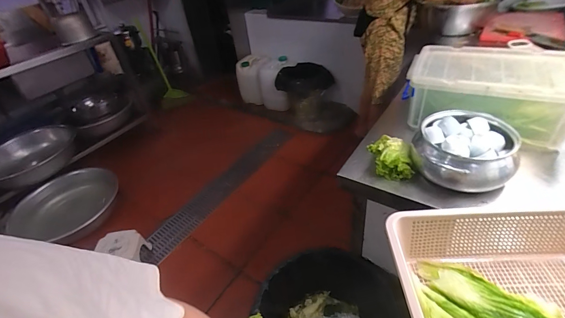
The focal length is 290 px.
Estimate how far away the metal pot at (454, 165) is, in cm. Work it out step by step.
Edge pixels: (410, 145), (520, 145)
Physical span ~ 25.1 cm
Span in the image = 520 - 410 = 110 px
Depth = focal length * physical span / span in the image = 290 * 25.1 / 110 = 66.2 cm
